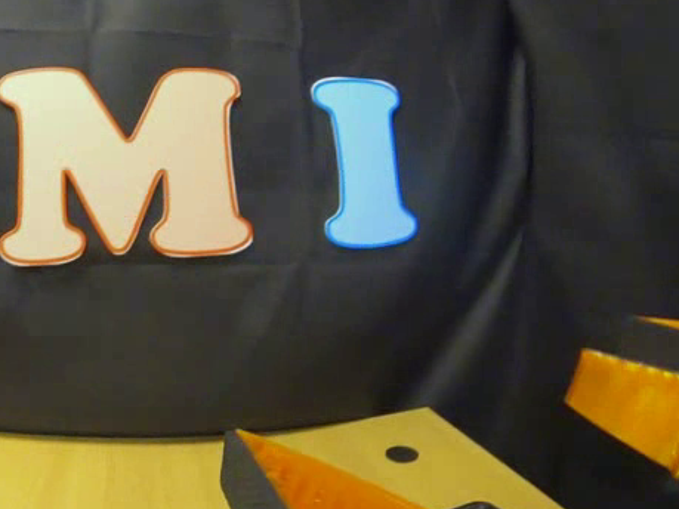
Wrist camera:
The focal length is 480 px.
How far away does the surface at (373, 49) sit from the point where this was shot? 0.731m.
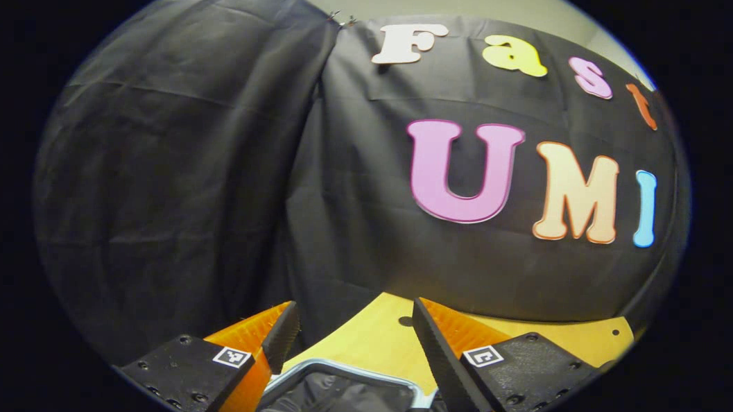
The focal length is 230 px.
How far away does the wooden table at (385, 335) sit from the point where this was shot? 0.463m.
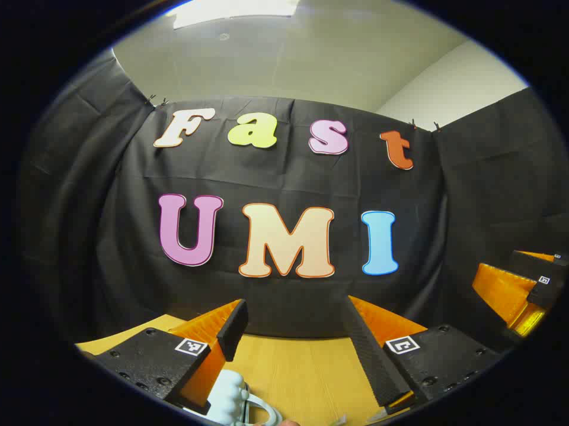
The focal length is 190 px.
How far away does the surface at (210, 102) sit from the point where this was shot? 0.815m.
